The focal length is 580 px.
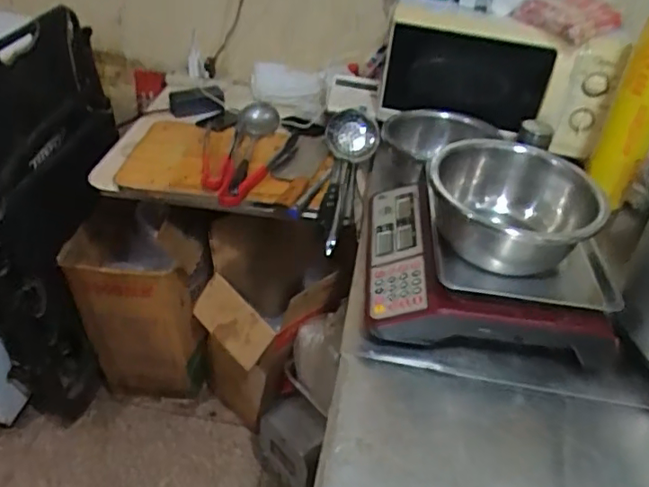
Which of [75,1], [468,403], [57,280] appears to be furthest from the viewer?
[75,1]

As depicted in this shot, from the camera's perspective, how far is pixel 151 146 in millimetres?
1288

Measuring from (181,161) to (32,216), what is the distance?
43.5 centimetres

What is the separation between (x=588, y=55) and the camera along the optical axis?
1.094m

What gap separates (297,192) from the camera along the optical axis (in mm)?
1149

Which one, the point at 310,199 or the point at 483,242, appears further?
the point at 310,199

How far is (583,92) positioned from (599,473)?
0.769 metres

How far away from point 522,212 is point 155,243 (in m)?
0.835

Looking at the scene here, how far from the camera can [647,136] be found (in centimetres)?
103.4

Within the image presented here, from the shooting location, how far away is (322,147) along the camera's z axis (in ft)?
4.402

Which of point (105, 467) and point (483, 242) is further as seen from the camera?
point (105, 467)

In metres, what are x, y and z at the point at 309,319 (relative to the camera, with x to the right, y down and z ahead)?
(-0.034, 0.175, 1.334)

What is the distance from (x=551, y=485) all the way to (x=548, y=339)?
0.202 metres

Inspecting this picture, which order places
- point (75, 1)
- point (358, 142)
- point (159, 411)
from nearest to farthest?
point (358, 142)
point (159, 411)
point (75, 1)

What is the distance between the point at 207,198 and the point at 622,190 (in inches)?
32.15

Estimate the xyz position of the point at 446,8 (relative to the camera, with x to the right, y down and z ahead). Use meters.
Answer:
(0.254, -0.491, 1.207)

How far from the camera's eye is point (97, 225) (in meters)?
1.387

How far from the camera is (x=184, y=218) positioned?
133.9cm

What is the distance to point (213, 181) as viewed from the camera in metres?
1.172

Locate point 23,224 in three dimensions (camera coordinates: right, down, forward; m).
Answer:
(-0.709, -0.046, 1.364)

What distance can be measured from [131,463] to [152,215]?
67.0 cm

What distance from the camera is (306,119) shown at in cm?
145.2

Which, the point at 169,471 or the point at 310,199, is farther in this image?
the point at 169,471
